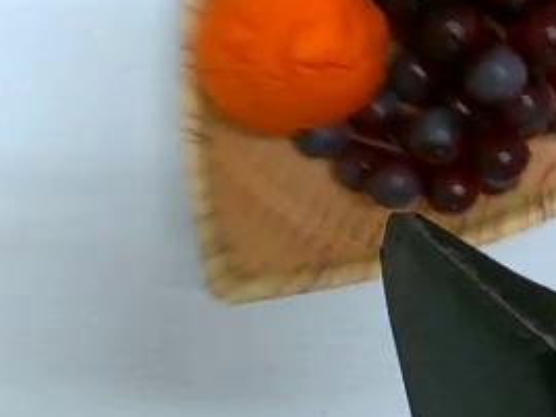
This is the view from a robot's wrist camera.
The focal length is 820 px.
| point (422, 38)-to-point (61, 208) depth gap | 7cm. |
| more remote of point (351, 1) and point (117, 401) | Point (117, 401). |
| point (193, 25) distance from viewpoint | 29cm. |
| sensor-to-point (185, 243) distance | 37cm. |
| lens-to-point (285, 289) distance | 31cm. |
